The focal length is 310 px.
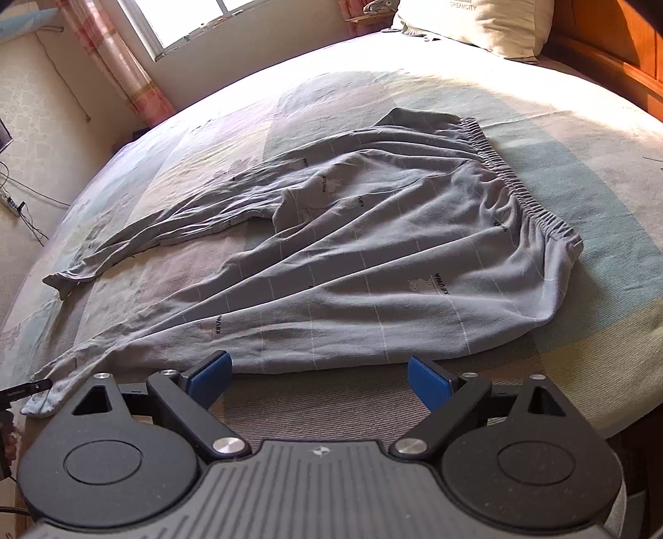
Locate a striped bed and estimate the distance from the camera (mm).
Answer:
(538, 124), 302 mm

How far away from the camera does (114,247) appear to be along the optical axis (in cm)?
49.1

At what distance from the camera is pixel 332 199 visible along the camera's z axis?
0.327m

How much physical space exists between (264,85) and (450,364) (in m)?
1.064

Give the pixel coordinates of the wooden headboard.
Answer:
[613,45]

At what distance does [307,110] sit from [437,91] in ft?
0.856

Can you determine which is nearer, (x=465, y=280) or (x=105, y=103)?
(x=465, y=280)

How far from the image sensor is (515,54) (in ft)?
1.461

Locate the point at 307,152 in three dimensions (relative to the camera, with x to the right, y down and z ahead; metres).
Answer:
(-0.019, -0.188, 0.410)

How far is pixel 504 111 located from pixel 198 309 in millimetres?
488

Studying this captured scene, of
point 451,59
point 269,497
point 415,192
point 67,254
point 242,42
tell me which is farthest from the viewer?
point 242,42

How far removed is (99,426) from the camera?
5.2 centimetres

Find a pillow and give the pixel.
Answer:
(476, 20)

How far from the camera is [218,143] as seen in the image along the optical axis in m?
0.633

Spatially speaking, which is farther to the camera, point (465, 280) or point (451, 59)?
point (451, 59)

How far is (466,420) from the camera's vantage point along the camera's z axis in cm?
6.7

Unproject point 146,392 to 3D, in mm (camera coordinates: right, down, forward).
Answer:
(-54, 33, 80)

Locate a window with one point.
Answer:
(186, 16)

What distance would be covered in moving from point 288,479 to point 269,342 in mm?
196

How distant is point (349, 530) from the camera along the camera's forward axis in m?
0.036

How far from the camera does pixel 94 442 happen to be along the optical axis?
4.7 cm
